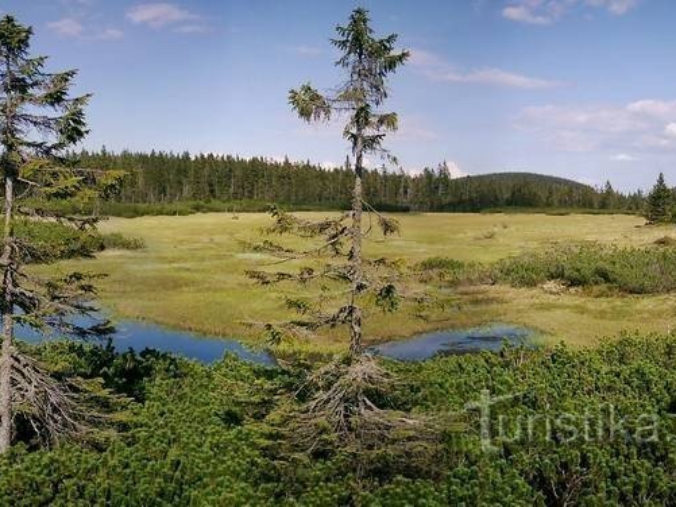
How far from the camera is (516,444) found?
15.7 metres

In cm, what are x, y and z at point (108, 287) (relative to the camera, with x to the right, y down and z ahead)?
(-1532, 230, 4756)

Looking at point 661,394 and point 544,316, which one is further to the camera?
point 544,316

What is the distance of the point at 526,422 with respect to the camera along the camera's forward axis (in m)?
16.6

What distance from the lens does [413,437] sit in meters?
14.9

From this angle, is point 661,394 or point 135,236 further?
point 135,236

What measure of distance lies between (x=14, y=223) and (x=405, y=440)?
30.3ft

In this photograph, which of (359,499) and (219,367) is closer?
(359,499)

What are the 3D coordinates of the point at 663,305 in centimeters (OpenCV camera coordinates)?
(1851, 296, 4198)

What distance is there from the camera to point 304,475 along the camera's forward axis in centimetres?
1320

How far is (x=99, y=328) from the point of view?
652 inches

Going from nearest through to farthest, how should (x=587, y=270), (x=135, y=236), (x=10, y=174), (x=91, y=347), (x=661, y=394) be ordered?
(x=10, y=174) → (x=661, y=394) → (x=91, y=347) → (x=587, y=270) → (x=135, y=236)

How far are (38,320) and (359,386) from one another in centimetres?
686

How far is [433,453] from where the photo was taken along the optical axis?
14.6m

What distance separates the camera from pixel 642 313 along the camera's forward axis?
133ft

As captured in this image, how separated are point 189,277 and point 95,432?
3645 cm

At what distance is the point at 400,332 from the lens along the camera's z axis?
120 feet

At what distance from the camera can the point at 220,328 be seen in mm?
35682

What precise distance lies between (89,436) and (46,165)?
234 inches

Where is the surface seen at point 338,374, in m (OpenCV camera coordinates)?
(0.00, 2.55, 15.23)

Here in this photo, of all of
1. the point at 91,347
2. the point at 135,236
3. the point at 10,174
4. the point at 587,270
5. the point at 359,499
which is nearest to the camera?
the point at 359,499

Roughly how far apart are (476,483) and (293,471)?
11.2ft

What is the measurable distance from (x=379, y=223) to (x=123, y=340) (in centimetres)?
2319
